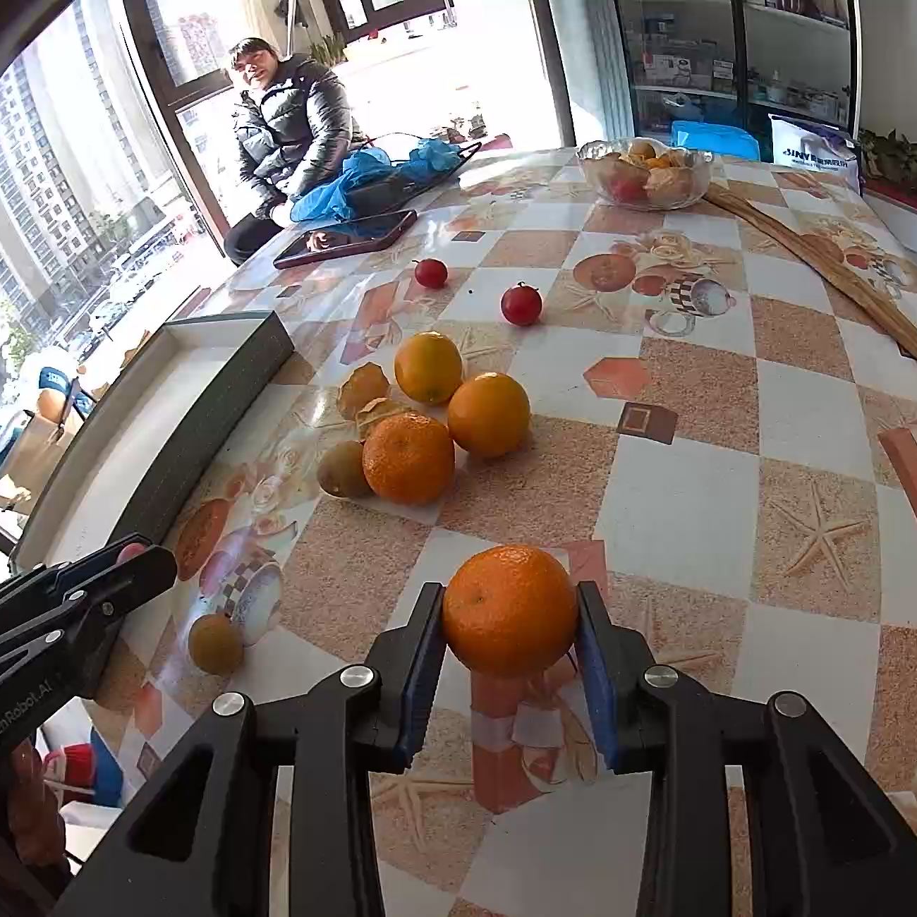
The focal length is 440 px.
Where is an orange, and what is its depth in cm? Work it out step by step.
Location: (511, 599)
Edges: (442, 611), (576, 611)
Size in pixels = 576 - 442 = 134 px
Actual size ≈ 3.2 cm
Distance from the camera = focal length × actual size / size in pixels = 440 × 3.2 / 134 = 10.5 cm
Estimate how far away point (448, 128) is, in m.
0.908
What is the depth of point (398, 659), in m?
0.083
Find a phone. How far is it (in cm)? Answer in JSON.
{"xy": [369, 233], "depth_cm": 35.8}
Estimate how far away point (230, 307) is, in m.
0.360
